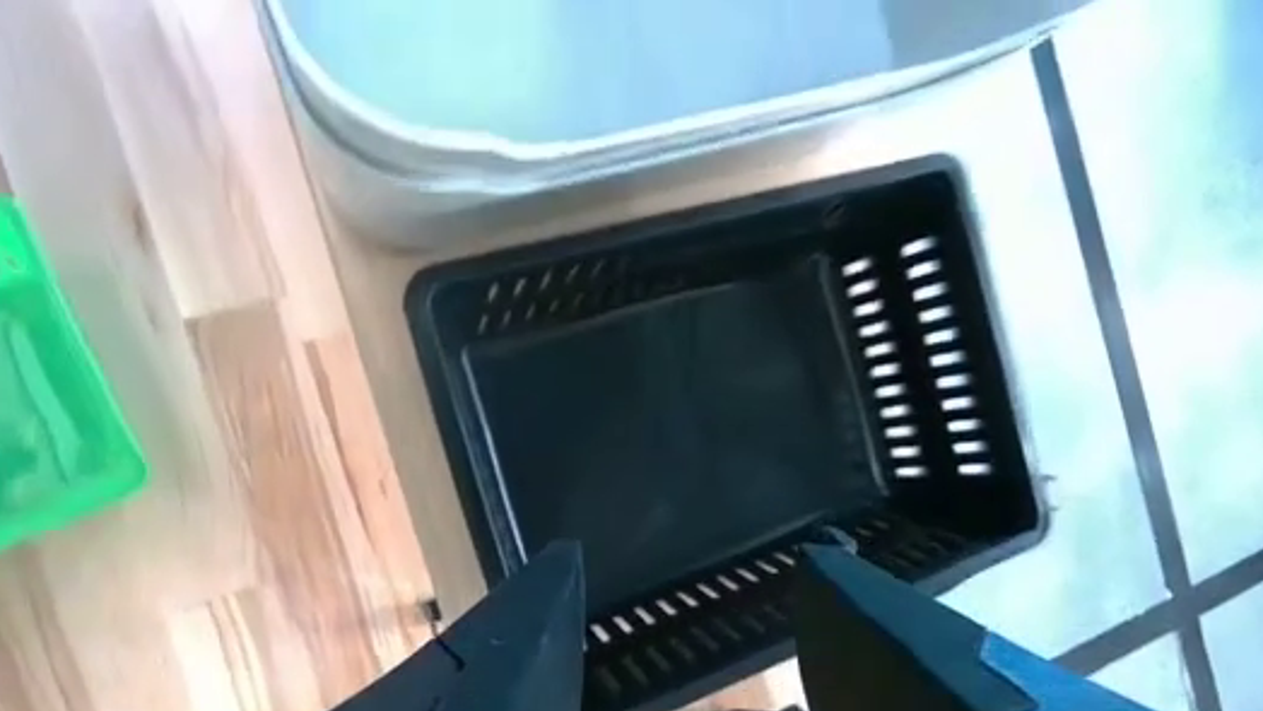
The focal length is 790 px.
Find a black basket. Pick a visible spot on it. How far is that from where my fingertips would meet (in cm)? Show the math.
Where the fingertips would meet: pixel (693, 571), depth ≈ 10.9 cm
Black basket: pixel (726, 459), depth ≈ 24.6 cm
Forward = object depth - fingertip depth = 24.6 - 10.9 = 13.7 cm
Right of the fingertips ≈ 2.4 cm
Down from the fingertips ≈ -1.2 cm
Total distance = sqrt(forward^2 + right^2 + down^2) = sqrt(13.7^2 + 2.4^2 + (-1.2)^2) = 14.0 cm
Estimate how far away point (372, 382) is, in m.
0.223
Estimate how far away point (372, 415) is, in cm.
36.3
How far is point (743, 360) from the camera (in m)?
0.247
